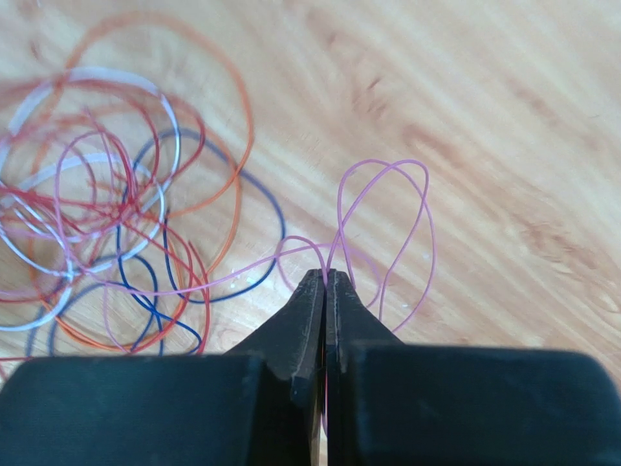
**Question:** What's the depth to the surface at column 129, row 82? [inches] Answer in a sentence.
**Answer:** The z-distance from the camera to the surface at column 129, row 82 is 9.9 inches.

**Question:** Work out whether the surface at column 577, row 340 or the surface at column 391, row 76 is the more distant one. Answer in a sentence.
**Answer:** In this photo, of the surface at column 577, row 340 and the surface at column 391, row 76, the more distant one is the surface at column 577, row 340.

**Question:** Range to the surface at column 107, row 127? [inches] Answer in a sentence.
**Answer:** The distance from the camera to the surface at column 107, row 127 is 9.9 inches.

